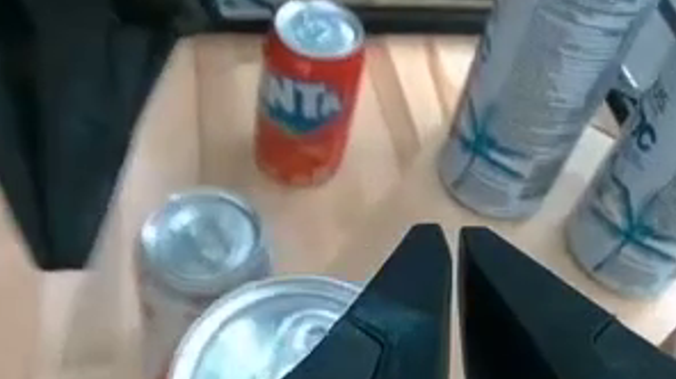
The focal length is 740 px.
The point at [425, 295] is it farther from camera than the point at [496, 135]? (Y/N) N.
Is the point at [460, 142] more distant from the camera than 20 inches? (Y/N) N.
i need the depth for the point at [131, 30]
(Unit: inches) 7.6 inches.
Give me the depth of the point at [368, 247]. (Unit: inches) 13.0 inches.
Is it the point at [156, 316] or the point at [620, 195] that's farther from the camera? The point at [156, 316].
